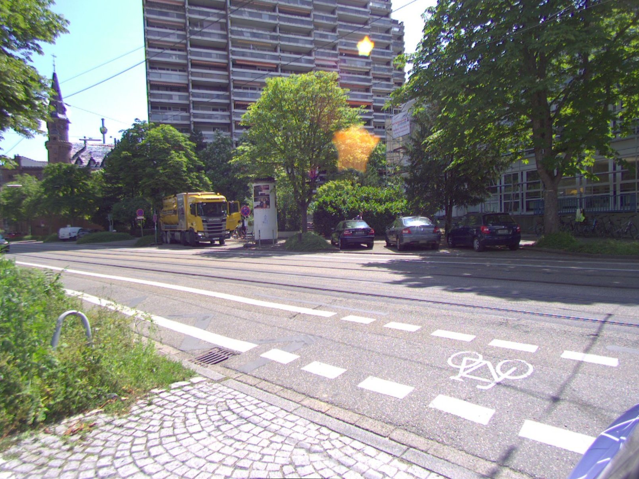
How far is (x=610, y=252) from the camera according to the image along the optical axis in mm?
12477

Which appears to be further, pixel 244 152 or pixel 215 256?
pixel 244 152

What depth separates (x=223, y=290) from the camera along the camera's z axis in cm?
847

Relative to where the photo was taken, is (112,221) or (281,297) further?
(112,221)

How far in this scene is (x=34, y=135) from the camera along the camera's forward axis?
21816mm

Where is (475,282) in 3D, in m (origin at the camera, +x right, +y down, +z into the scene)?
(3.17, 0.84, 8.36)

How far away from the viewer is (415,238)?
56.1ft

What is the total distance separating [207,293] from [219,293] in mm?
290

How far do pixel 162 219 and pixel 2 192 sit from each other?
53.8 metres

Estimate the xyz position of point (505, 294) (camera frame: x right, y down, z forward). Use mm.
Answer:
(3157, 906, 7013)

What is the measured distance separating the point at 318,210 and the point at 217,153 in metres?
21.8

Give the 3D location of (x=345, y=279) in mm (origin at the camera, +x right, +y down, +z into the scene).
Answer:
(585, 893, 9220)

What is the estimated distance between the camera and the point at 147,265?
14.0 metres

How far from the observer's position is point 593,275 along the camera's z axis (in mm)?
8797

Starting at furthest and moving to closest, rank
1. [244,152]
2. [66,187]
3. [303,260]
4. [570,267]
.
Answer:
[66,187]
[244,152]
[303,260]
[570,267]

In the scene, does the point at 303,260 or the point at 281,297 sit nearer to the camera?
the point at 281,297

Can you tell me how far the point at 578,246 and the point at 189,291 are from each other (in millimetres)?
12620

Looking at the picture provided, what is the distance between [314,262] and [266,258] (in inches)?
97.4

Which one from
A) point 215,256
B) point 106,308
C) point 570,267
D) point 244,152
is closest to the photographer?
point 106,308

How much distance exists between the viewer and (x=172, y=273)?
37.9 ft

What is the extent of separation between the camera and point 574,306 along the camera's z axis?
599cm

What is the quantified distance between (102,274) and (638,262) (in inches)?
595

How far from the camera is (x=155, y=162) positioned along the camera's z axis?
112 feet
